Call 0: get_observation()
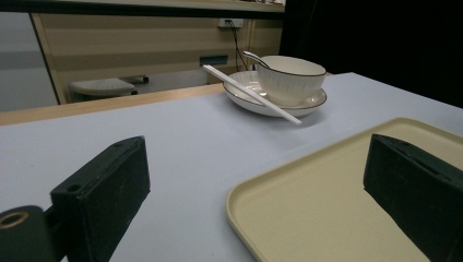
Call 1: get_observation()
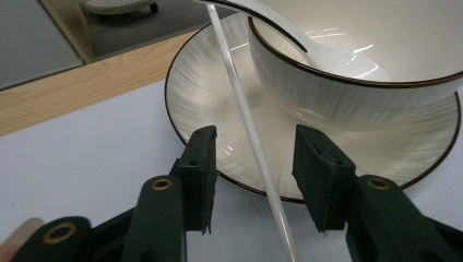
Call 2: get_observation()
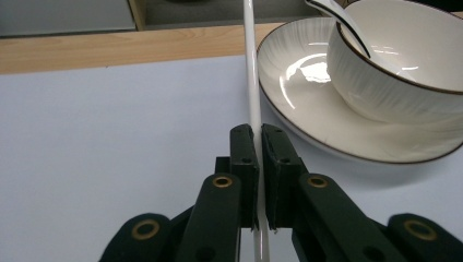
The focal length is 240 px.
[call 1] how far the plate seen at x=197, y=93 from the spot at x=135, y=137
0.056 meters
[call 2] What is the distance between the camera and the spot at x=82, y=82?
0.227 meters
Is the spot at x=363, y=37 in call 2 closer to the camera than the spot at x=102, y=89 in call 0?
Yes
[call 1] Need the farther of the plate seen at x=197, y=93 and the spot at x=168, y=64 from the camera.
The spot at x=168, y=64
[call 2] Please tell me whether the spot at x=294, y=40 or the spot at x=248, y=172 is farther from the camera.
The spot at x=294, y=40
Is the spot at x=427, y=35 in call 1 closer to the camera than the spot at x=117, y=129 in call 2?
Yes
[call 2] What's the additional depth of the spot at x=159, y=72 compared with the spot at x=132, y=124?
0.039 meters
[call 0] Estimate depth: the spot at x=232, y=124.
0.350 meters
